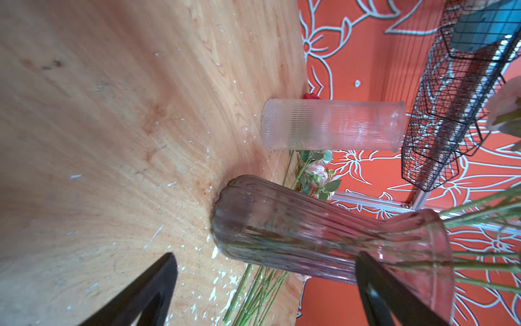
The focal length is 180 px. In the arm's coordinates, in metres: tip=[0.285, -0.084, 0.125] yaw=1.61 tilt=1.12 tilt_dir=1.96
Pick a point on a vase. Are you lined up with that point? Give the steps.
Vase: at (275, 228)
Going straight down, the gripper lands at: (135, 215)
Offset right in the image ≈ 0.090 m
Offset up in the image ≈ -0.034 m
Image right, in the arm's axes = (cos(yaw), sin(yaw)) = (cos(1.61), sin(1.61)) = (-0.039, 0.999)
Image up, in the arm's axes = (-sin(yaw), cos(yaw)) = (-0.999, -0.039)
Move = offset right × image right + offset up × image up = 0.090 × (-0.039, 0.999) + (-0.034) × (-0.999, -0.039) = (0.030, 0.091) m
Target = tip + move = (0.285, -0.084) + (0.030, 0.091) = (0.315, 0.007) m
Length of the move = √(0.030² + 0.091²) = 0.096 m
Lined up (within 0.02 m)? 0.096 ≥ 0.02, so no
